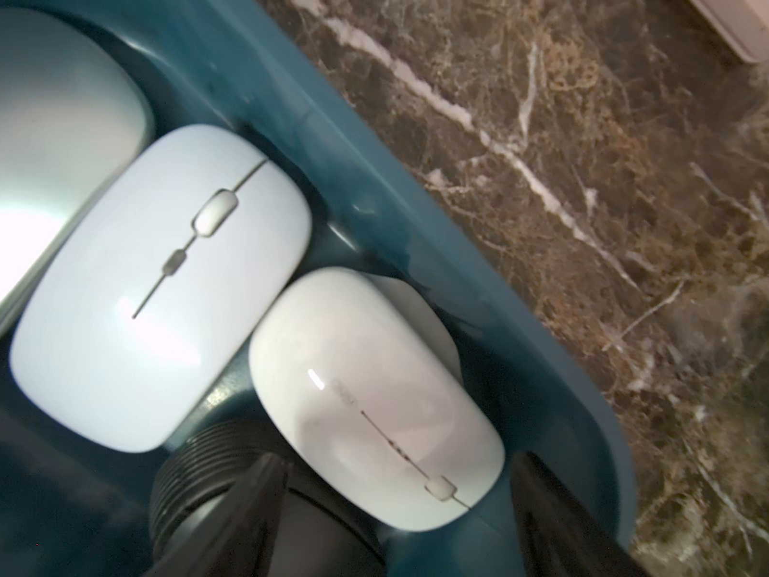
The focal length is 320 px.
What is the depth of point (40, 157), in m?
0.095
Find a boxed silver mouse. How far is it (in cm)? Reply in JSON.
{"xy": [26, 150], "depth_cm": 9.4}
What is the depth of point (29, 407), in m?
0.119
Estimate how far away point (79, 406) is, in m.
0.105
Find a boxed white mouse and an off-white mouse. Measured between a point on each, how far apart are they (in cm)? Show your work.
Boxed white mouse: pixel (161, 290), depth ~ 10.0 cm
Off-white mouse: pixel (376, 399), depth ~ 10.5 cm
Offset in the image plane ~ 7.4 cm
Depth offset = 10.5 - 10.0 = 0.5 cm
Distance = sqrt(offset in the image plane**2 + depth offset**2) = sqrt(7.4**2 + 0.5**2) = 7.4 cm
